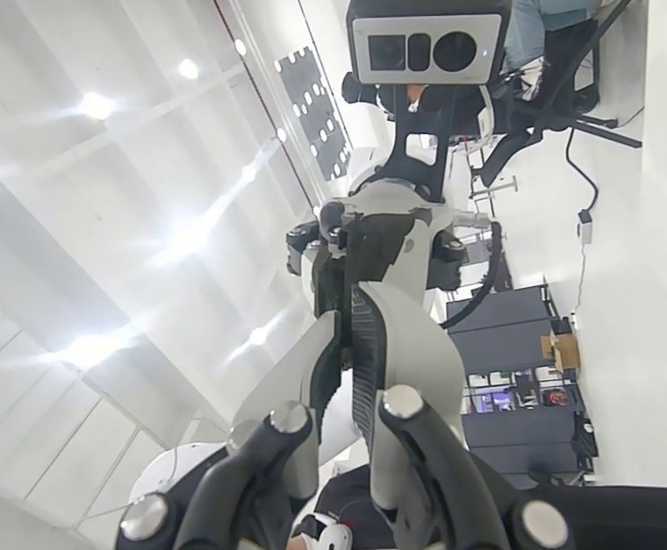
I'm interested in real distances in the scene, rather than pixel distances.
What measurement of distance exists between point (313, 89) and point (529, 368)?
17.316 feet

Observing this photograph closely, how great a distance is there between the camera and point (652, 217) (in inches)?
13.43

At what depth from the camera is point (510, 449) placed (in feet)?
14.290

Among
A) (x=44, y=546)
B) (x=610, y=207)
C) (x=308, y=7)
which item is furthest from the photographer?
(x=308, y=7)

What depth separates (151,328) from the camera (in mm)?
4529

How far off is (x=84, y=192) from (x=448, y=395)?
4913 mm

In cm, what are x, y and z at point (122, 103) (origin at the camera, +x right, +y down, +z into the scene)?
(-236.5, -190.0, 466.1)

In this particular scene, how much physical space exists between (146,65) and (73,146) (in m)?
1.478

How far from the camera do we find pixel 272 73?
6.623 meters

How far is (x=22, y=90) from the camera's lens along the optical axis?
387.3 cm

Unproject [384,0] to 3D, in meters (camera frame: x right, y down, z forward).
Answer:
(0.021, -0.110, 0.169)

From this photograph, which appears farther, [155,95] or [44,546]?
[155,95]

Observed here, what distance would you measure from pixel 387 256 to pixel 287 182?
22.691ft

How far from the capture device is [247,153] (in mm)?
6223

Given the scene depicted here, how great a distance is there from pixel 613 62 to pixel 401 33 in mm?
2599

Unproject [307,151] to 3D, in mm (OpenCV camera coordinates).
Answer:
(-421, -2048, 6846)

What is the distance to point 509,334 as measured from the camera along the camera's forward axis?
14.583 feet

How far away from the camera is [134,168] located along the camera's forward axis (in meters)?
4.642

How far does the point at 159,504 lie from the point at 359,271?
0.099 metres

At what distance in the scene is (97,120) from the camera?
4375 mm

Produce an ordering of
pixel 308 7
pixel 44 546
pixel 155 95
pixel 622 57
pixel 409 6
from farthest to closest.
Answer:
1. pixel 308 7
2. pixel 155 95
3. pixel 44 546
4. pixel 622 57
5. pixel 409 6

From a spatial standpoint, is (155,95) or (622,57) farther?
(155,95)

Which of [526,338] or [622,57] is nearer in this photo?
[622,57]
